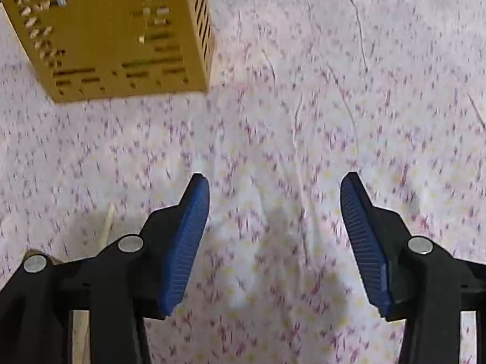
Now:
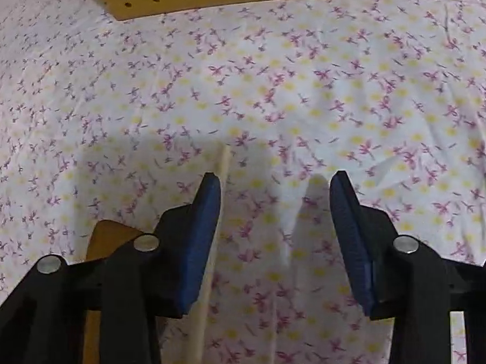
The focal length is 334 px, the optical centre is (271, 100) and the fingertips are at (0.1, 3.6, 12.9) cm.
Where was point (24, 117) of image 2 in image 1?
out of view
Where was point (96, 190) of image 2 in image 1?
[29, 229]
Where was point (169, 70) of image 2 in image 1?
[83, 147]
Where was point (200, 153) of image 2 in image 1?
[96, 208]
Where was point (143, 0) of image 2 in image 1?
[71, 90]
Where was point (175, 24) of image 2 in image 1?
[92, 111]
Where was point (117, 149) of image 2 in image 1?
[45, 202]
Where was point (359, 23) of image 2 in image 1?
[222, 114]
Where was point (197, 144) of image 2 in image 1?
[95, 202]
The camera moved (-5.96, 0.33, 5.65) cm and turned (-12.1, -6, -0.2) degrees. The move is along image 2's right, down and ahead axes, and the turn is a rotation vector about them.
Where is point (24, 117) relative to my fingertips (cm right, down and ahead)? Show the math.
Same point in image 1: out of view, so can't triangulate
Estimated depth ≈ 17.9 cm
Right of the camera ≈ -16.6 cm
Down from the camera ≈ 1.2 cm
From the fingertips = (right, down, depth) - fingertips = (-16.6, 1.2, 17.9) - (0.1, 3.6, 12.9) = (-16.7, -2.4, 5.0) cm
Would closing now pinch that exact spot? no
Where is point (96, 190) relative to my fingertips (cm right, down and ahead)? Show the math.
Same point in image 1: (29, 229)
Lens distortion: too large to triangulate
Estimated depth ≈ 14.6 cm
Right of the camera ≈ -8.8 cm
Down from the camera ≈ 4.5 cm
From the fingertips = (right, down, depth) - fingertips = (-8.8, 4.5, 14.6) - (0.1, 3.6, 12.9) = (-8.9, 0.9, 1.7) cm
Would closing now pinch that exact spot? no
